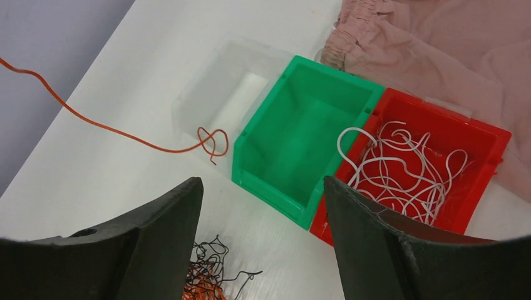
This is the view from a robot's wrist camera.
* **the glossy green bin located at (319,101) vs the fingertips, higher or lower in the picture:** higher
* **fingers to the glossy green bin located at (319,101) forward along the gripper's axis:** 23 centimetres
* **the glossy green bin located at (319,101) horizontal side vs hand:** right
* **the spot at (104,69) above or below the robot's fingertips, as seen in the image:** above
